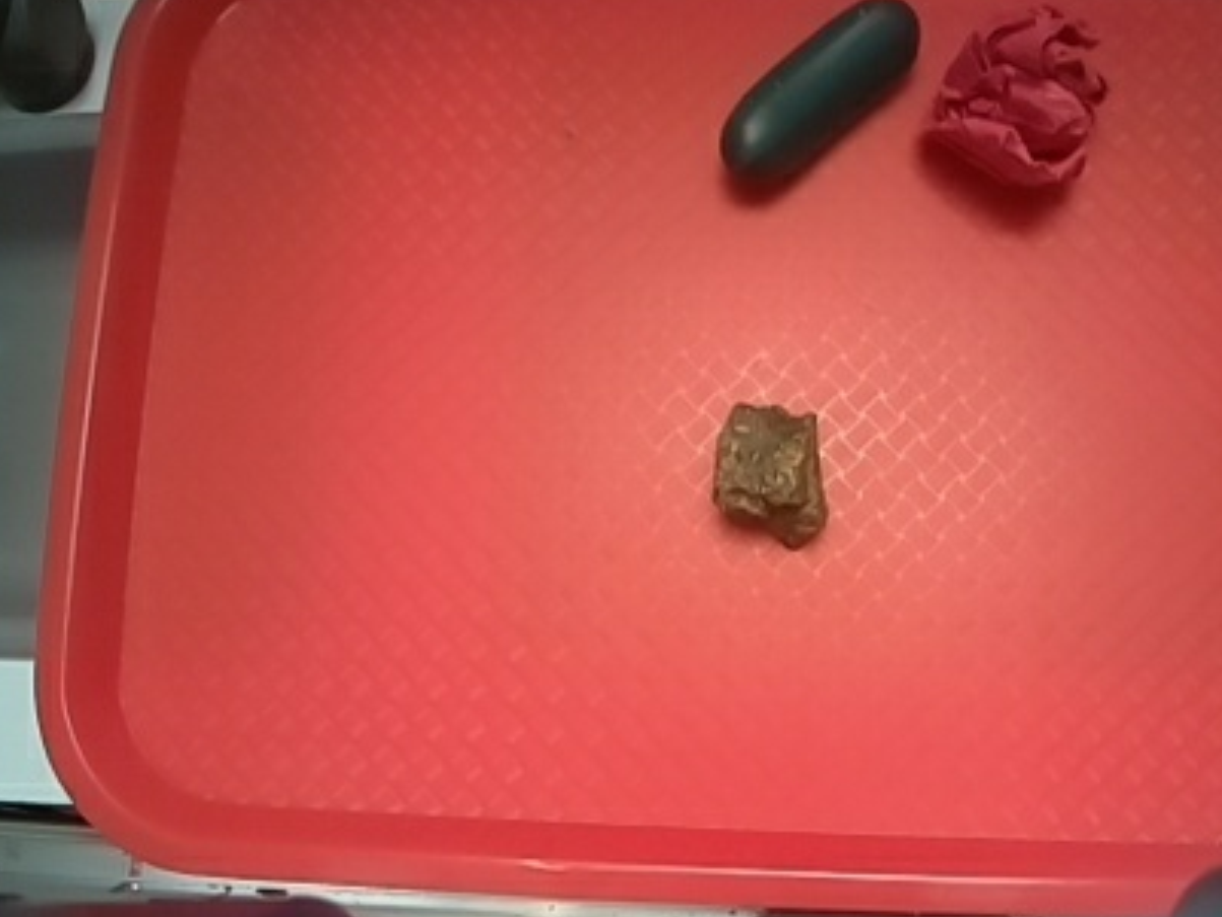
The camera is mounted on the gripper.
Q1. the pickle, width
Roughly is fine.
A1. Somewhere near 3 cm.

Q2. longest dimension the pickle
Roughly is fine.
A2. Best guess, 7 cm.

Q3. Give the depth of the pickle relative to the camera. Roughly is fine.
A3. About 29 cm from the camera.

